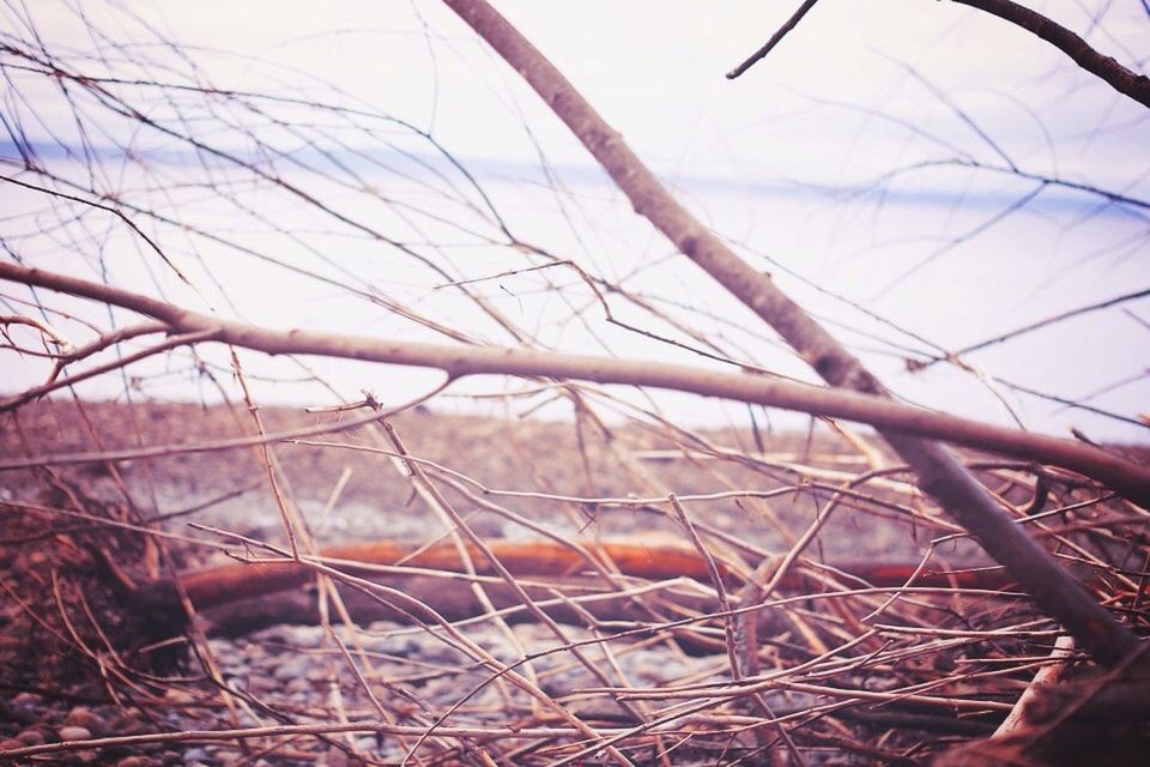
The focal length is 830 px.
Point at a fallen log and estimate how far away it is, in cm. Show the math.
Position in the image: (452, 599)
Opposite edges: (140, 593), (997, 569)
Apparent span = √((997 - 140)² + (593 - 569)²) = 857 px
Real span ≈ 220.0 cm
Distance = focal length · real span / apparent span = 830 · 220.0 / 857 = 213.1 cm
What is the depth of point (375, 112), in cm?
137.5
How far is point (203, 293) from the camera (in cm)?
131.4
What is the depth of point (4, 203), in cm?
142.0
